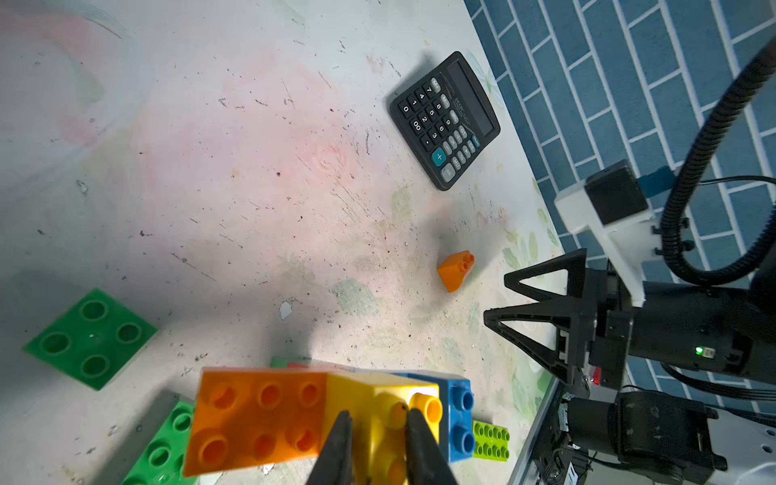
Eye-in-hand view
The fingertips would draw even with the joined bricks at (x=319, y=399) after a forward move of 1.1cm.
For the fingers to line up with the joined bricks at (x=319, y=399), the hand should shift 2.4cm to the left.
